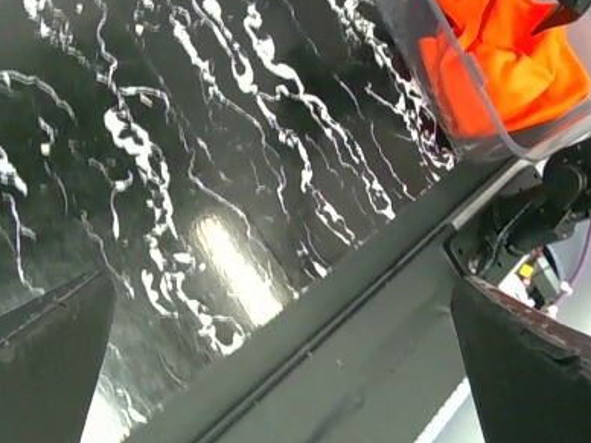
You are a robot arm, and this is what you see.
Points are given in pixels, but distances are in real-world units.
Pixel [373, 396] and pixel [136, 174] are 10.5 inches apart.
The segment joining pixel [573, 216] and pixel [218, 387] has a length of 14.5 inches.
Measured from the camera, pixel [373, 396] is 19.8 inches away.
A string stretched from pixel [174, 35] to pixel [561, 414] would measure 18.6 inches.
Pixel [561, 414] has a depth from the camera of 3.7 inches.
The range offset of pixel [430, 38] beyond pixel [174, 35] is 4.0 inches.
